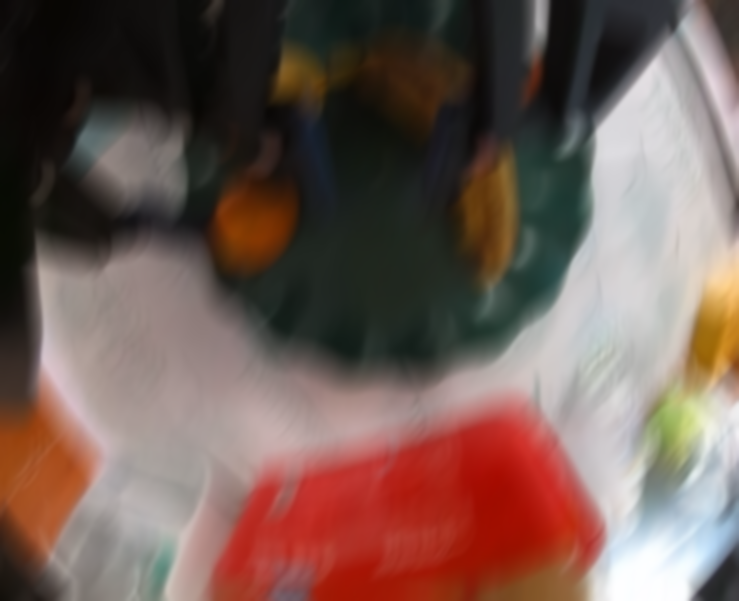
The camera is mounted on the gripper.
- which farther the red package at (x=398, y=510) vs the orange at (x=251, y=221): red package
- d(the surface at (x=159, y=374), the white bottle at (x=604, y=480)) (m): 0.41
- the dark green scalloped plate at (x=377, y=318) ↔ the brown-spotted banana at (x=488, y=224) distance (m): 0.09
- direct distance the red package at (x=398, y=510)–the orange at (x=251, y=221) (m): 0.19
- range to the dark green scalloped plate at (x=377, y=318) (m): 0.19
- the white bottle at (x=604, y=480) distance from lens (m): 0.17
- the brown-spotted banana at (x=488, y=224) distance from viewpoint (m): 0.14
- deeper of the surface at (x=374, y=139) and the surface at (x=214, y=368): surface at (x=214, y=368)
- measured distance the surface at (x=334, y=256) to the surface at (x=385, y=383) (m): 0.10
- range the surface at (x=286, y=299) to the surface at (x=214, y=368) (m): 0.10
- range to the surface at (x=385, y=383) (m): 0.22
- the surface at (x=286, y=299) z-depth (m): 0.18
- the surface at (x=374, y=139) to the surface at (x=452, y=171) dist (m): 0.09
